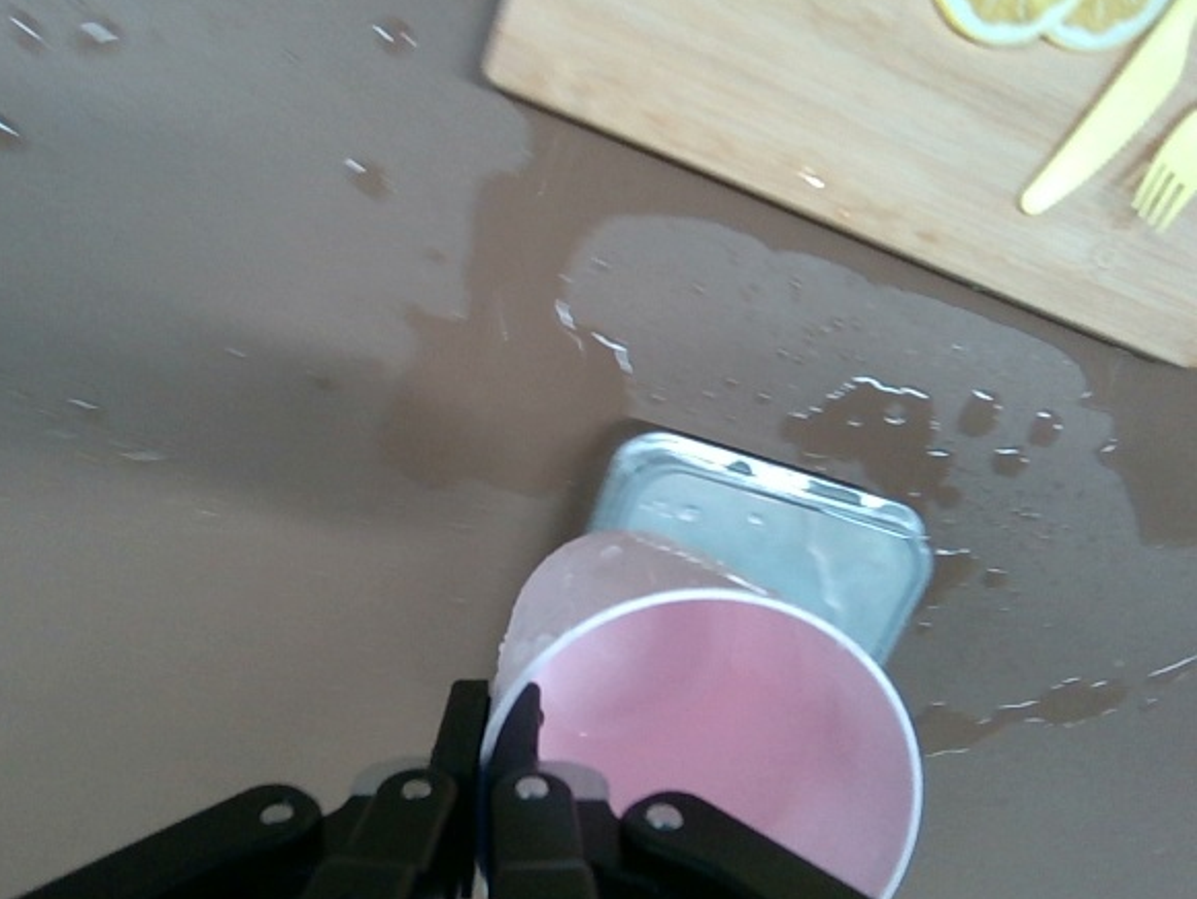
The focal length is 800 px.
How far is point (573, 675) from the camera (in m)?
0.222
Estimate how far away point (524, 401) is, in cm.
34.5
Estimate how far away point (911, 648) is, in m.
0.402
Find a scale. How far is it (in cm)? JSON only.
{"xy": [785, 526], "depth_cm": 33.0}
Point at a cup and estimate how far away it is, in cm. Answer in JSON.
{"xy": [711, 733], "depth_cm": 20.9}
